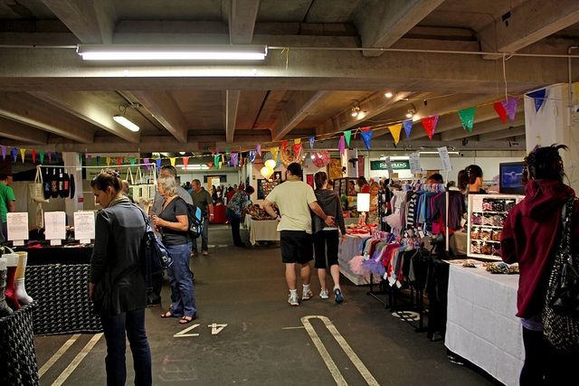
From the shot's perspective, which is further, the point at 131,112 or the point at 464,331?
the point at 131,112

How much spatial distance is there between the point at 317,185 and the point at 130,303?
3339 millimetres

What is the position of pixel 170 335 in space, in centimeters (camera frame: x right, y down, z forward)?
(-118, 142, 405)

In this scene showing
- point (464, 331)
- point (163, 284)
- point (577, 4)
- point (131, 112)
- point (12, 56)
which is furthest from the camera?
point (131, 112)

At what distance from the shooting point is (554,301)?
1.86 meters

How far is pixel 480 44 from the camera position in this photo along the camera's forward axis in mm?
5156

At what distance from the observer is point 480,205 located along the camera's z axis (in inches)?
140

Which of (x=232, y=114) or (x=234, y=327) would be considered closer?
(x=234, y=327)

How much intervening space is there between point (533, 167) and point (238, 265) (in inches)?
248

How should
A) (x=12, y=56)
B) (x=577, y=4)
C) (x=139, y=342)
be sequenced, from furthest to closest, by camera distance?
(x=12, y=56), (x=577, y=4), (x=139, y=342)

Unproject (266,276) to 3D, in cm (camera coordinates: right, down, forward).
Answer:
(-38, 137, 674)

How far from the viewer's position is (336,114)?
10680 mm

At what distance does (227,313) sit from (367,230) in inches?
105

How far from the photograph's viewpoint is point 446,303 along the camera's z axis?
361cm

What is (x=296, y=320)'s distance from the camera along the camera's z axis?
14.5ft

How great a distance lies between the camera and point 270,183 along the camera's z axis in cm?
1470

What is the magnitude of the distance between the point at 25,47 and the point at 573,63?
21.8ft

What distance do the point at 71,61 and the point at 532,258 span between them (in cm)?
484

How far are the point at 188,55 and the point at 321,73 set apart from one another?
5.11ft

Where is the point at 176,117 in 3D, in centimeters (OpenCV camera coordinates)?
(-262, -175, 948)

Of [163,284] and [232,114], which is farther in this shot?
[232,114]

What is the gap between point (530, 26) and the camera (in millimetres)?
4340

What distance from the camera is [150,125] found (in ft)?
37.9
